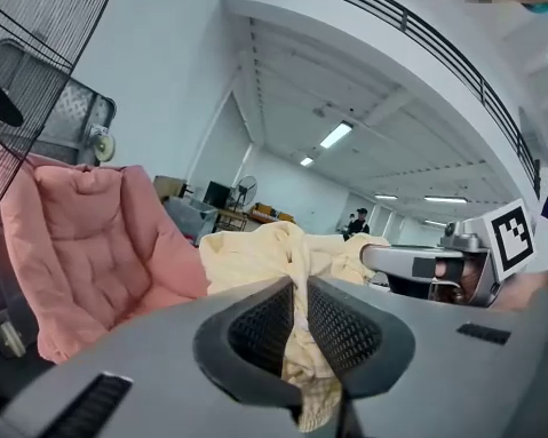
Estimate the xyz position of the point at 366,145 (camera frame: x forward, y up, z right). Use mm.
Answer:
(3106, 1525, 1943)

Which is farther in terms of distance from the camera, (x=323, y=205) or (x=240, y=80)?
(x=323, y=205)

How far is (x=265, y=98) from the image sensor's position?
2983 millimetres

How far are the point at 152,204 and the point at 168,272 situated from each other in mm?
307

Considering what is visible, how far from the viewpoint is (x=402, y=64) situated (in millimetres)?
865

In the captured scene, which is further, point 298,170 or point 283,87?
point 298,170

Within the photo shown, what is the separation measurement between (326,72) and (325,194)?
3.526 metres

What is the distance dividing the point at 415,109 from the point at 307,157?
3.182m

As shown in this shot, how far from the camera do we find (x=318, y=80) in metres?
1.885

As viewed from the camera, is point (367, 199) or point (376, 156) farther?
point (367, 199)

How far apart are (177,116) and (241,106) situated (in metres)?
2.063

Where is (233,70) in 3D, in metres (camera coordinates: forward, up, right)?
(1.859, 2.002, -0.618)

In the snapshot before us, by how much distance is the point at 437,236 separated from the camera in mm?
4512

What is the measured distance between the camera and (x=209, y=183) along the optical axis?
3.048 m

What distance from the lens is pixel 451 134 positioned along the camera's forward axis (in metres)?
1.483

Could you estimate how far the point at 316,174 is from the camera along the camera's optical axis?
4773 millimetres

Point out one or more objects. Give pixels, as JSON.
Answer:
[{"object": "seat", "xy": [81, 245]}, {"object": "cloth", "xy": [299, 333]}]

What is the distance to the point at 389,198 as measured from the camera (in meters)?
4.417
